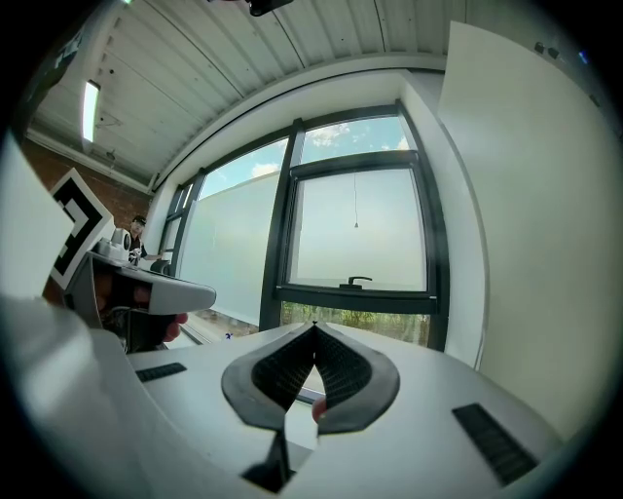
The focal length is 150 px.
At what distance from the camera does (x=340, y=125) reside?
1058mm

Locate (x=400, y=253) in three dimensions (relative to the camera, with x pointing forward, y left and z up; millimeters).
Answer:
(720, -463, -17)

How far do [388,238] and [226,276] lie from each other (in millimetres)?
1248

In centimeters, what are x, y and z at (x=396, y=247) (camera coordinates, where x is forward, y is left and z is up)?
(73.5, -44.8, 2.0)

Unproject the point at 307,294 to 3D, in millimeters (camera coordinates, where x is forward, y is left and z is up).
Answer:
(781, 37, -241)

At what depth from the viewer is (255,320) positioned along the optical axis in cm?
94.1

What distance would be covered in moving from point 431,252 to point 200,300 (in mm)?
831

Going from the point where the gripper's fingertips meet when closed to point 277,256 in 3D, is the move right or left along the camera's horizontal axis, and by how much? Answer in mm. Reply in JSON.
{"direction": "left", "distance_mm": 210}

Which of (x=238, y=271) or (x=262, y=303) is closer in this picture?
(x=262, y=303)

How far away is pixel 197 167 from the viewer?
1.720 meters

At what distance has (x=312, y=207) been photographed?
96.9 cm

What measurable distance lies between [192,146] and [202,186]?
58.5cm

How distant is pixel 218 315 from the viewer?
112.7cm

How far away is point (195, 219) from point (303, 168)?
158.8cm

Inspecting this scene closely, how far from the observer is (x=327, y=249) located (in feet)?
2.853

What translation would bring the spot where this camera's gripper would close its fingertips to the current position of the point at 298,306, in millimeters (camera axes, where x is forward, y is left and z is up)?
(764, 89, -292)

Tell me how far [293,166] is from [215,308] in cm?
136.6

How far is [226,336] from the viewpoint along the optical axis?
37.48 inches

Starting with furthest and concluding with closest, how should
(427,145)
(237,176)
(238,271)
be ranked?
1. (237,176)
2. (238,271)
3. (427,145)

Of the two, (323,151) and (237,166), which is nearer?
(323,151)

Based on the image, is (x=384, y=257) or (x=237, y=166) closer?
(x=384, y=257)

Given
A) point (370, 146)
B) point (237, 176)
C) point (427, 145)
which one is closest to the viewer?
point (427, 145)

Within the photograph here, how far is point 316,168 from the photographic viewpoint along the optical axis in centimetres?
91.1

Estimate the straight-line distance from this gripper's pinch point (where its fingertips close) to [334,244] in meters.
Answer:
0.772

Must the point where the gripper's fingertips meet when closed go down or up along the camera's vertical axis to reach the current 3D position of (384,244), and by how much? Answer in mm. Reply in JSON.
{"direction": "up", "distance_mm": 89}

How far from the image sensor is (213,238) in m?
1.307

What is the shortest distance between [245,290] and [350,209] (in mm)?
935
